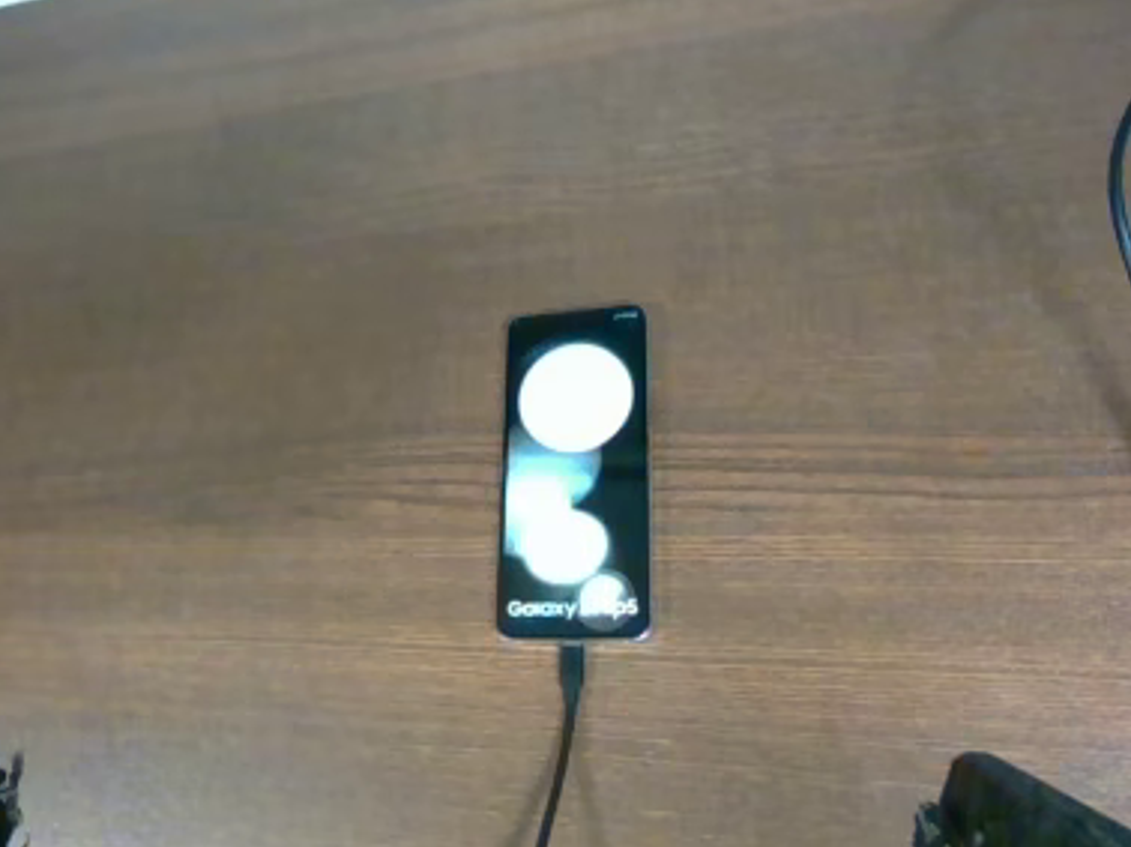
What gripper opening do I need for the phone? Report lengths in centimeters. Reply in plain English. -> About 6.9 centimetres across.
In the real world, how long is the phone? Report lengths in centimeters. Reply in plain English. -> I'd put the phone at 16.5 centimetres.
